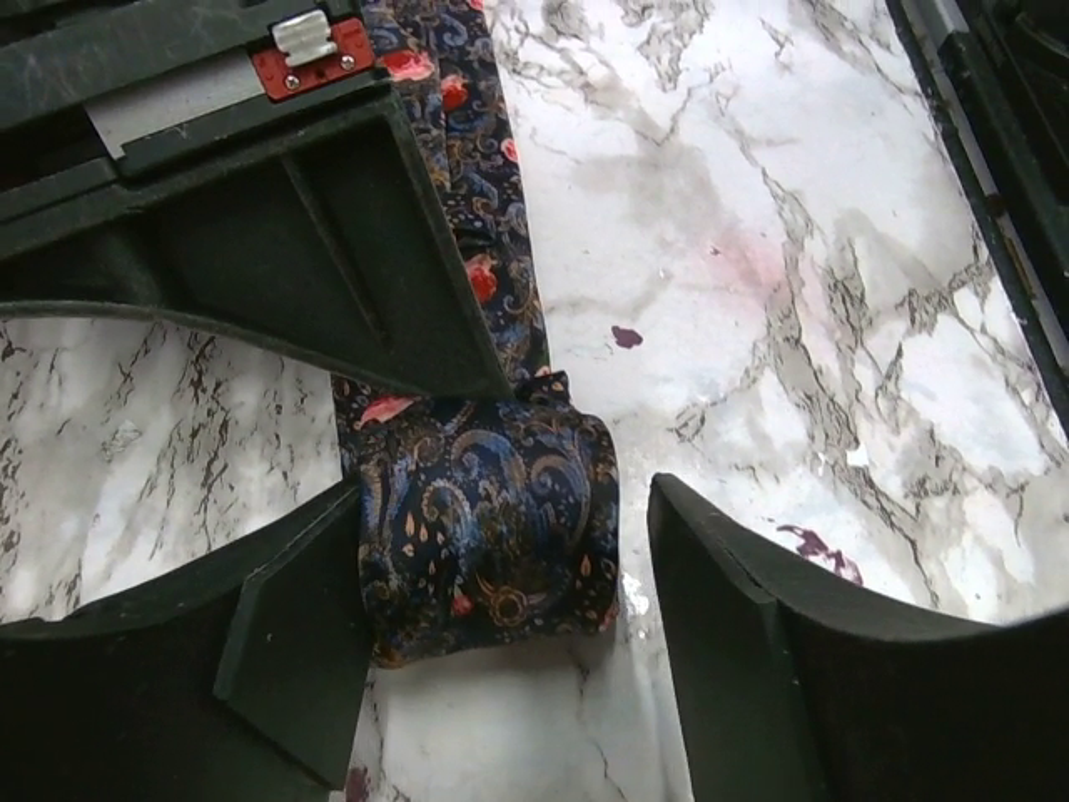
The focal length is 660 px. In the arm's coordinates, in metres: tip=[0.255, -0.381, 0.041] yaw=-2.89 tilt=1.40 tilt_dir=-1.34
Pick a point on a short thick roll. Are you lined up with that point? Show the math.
Short thick roll: pixel (486, 535)
Going straight down, the gripper lands at: (511, 491)
Error right in the image ≈ -0.005 m
Error up in the image ≈ -0.017 m
Image right, in the arm's axes = (cos(yaw), sin(yaw)) = (cos(-2.89), sin(-2.89)) = (-0.969, -0.249)
Image up, in the arm's axes = (-sin(yaw), cos(yaw)) = (0.249, -0.969)
Move = error right * image right + error up * image up = -0.005 * (-0.969, -0.249) + (-0.017) * (0.249, -0.969) = (0.001, 0.018) m
Target = tip + move = (0.255, -0.381) + (0.001, 0.018) = (0.256, -0.363) m
Distance to move = sqrt(0.001^2 + 0.018^2) = 0.018 m
Lined up (within 0.02 m)? 0.018 < 0.02, so yes
